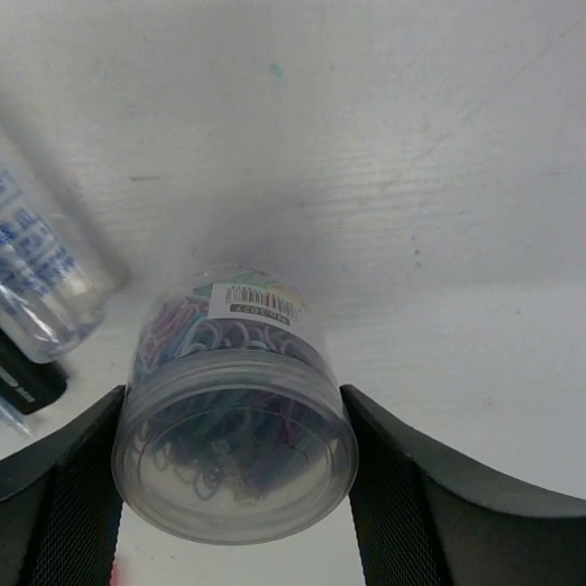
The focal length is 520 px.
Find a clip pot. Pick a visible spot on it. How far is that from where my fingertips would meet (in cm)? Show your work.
Where the fingertips would meet: at (237, 383), depth ~ 14.9 cm
Clip pot: at (235, 444), depth ~ 11.4 cm
Forward = object depth - fingertip depth = 11.4 - 14.9 = -3.5 cm
Right of the fingertips ~ 0.0 cm
Down from the fingertips ~ 0.9 cm
Straight-line distance = sqrt(forward**2 + right**2 + down**2) = sqrt((-3.5)**2 + 0.0**2 + 0.9**2) = 3.6 cm
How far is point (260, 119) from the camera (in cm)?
15.7
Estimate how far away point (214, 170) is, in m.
0.17
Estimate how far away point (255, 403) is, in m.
0.11
